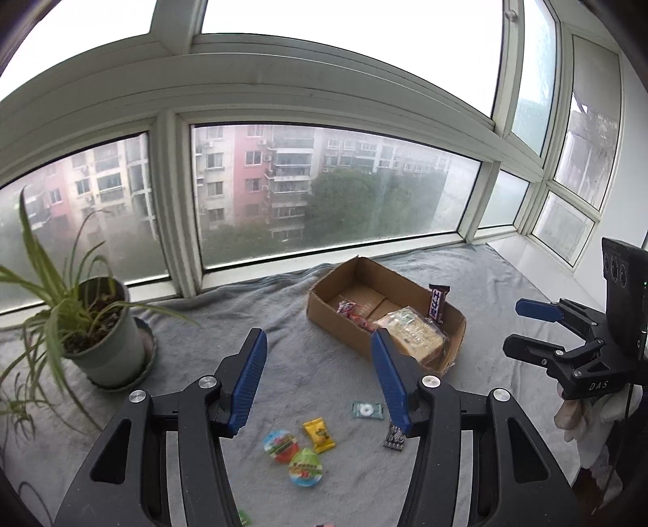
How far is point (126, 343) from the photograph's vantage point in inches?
9.76

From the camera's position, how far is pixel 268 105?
0.931 feet

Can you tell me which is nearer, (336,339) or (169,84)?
(169,84)

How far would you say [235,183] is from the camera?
0.396 m

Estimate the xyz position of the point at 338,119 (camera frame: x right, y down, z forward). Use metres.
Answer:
(0.032, -0.248, 0.358)

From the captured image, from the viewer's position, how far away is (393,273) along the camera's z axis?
482 mm

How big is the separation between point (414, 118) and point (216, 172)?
1.222ft

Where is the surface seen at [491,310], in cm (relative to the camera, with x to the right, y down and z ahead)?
(43.9, 10.3, 51.6)

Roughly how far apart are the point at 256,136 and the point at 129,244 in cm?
29.7

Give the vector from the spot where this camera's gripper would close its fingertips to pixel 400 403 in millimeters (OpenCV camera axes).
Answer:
(28, 10, -59)

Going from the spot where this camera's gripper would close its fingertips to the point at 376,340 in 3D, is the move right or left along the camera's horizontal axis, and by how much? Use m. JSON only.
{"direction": "right", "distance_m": 0.026}

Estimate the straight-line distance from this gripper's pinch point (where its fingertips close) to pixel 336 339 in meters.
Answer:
0.292

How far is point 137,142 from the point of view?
0.875ft

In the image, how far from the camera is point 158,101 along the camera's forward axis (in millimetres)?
209

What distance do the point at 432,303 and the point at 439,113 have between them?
1.269ft

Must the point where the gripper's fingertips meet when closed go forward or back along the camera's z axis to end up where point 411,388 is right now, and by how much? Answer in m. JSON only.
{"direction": "back", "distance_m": 0.056}

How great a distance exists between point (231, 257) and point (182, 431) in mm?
458

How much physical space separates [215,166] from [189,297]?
23.6 cm

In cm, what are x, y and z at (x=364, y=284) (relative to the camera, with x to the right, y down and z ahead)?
(9.7, 3.1, 52.6)

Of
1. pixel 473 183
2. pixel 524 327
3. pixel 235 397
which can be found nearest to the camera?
pixel 235 397

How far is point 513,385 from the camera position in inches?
13.21

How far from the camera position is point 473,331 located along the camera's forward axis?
452 mm

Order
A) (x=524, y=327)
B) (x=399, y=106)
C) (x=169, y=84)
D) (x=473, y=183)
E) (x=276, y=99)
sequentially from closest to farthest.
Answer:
(x=169, y=84) → (x=276, y=99) → (x=399, y=106) → (x=524, y=327) → (x=473, y=183)

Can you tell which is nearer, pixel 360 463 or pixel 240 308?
pixel 360 463

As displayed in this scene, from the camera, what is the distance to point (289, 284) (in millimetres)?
499

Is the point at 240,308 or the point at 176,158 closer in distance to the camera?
the point at 176,158

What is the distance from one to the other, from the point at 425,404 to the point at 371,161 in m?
0.510
